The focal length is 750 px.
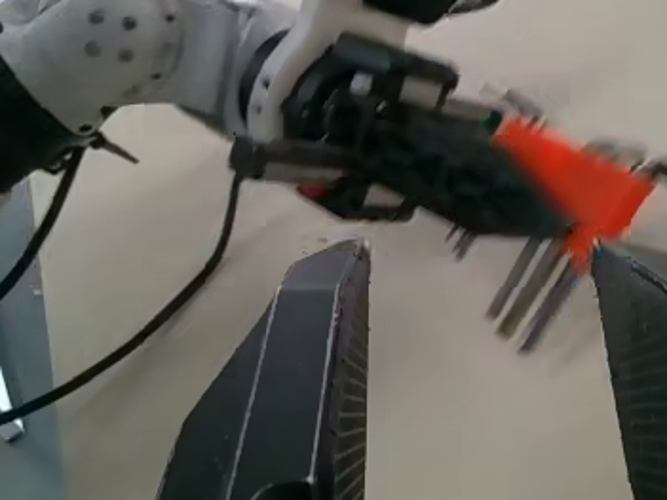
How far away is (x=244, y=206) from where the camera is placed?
429mm

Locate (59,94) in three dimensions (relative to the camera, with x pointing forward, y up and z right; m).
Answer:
(0.298, 0.061, -0.107)

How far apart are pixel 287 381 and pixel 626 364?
0.142 ft

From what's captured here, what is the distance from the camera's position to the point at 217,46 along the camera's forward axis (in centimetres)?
30.9

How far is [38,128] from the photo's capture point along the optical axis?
30.4 centimetres

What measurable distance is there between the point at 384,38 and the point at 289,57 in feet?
0.120

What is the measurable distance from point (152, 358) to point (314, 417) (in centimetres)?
31.2

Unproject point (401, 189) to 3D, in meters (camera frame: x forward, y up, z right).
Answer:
(0.276, 0.022, 0.025)

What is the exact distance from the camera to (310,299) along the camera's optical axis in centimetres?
8.0

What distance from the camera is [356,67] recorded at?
270 mm

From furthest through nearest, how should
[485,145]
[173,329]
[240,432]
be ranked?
1. [173,329]
2. [485,145]
3. [240,432]

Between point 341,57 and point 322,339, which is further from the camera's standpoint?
point 341,57

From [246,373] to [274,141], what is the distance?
8.67 inches

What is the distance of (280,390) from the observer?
0.068 m

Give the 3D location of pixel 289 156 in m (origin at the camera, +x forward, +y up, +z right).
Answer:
(0.279, 0.035, -0.016)

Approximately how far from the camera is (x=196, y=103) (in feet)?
1.046

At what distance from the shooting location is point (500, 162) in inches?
9.84

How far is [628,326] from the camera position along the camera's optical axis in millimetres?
87

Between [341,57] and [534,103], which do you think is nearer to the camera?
[341,57]

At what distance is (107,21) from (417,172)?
13.2 centimetres

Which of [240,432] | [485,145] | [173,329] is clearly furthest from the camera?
[173,329]

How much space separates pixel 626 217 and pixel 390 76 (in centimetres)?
9.6

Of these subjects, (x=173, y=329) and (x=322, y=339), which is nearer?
(x=322, y=339)
